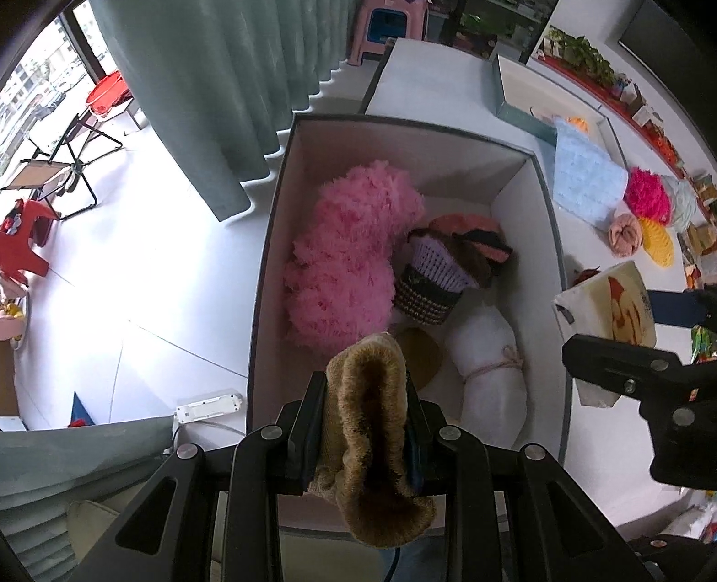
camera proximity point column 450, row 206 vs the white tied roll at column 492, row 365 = white tied roll at column 492, row 365
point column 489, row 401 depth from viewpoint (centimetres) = 17
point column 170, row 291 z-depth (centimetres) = 80
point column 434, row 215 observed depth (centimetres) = 27
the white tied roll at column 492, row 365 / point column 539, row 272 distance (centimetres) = 8
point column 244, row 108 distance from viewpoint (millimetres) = 599
